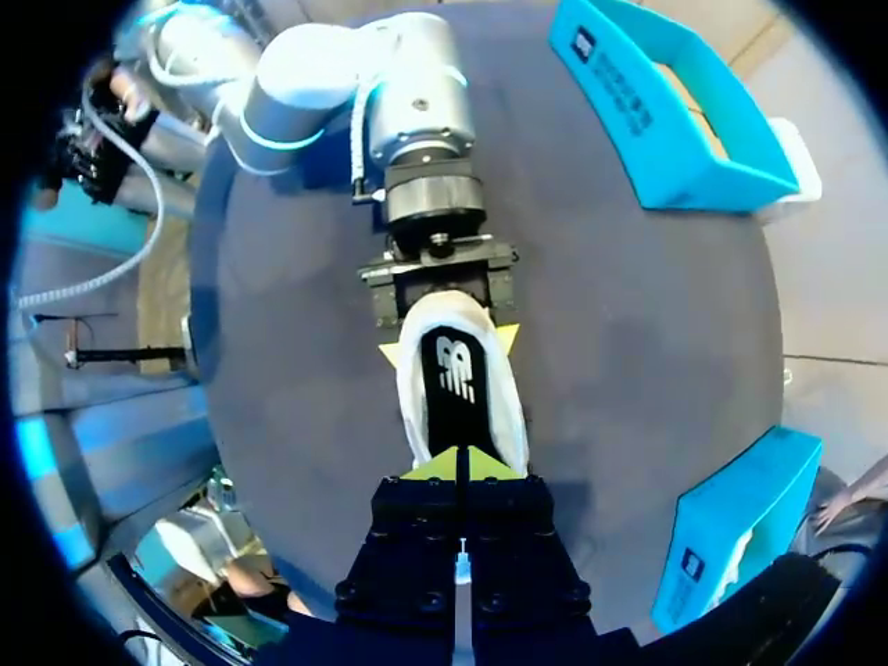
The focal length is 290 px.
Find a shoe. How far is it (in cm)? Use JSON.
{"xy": [458, 391], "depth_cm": 25.3}
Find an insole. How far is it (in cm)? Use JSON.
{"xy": [454, 364], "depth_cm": 25.3}
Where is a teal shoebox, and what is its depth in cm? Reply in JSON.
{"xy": [683, 160], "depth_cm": 19.0}
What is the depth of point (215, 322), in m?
0.29
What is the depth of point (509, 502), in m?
0.08
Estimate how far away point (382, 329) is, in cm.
24.1
